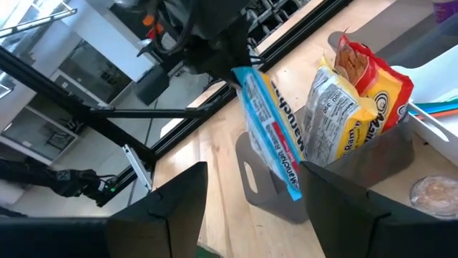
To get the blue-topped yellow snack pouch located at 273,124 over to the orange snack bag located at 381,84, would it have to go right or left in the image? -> Right
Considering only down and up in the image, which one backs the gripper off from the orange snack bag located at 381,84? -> Down
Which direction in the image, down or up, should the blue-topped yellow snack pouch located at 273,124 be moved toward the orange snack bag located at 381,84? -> Up
